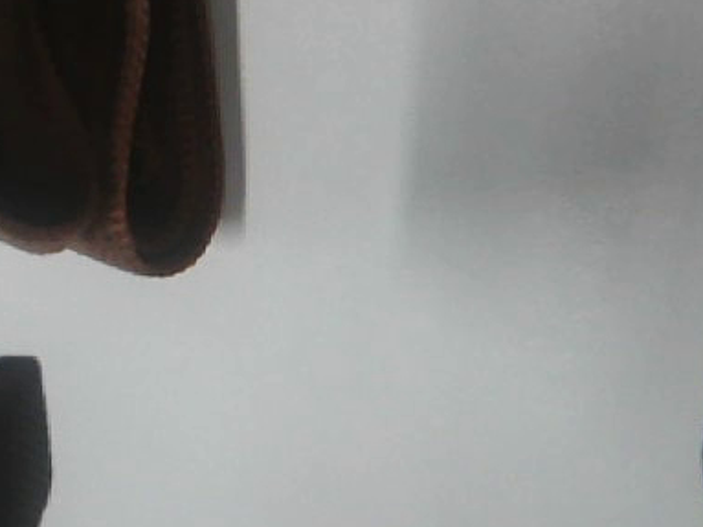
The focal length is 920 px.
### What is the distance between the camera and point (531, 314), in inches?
Approx. 6.6 in.

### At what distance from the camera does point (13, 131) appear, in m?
Approx. 0.176 m.

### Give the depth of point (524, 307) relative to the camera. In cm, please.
Approx. 16.7 cm.

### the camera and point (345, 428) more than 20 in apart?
Nope.

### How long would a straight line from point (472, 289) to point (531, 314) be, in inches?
Approx. 0.5 in.

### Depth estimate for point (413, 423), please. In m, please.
Approx. 0.190 m.

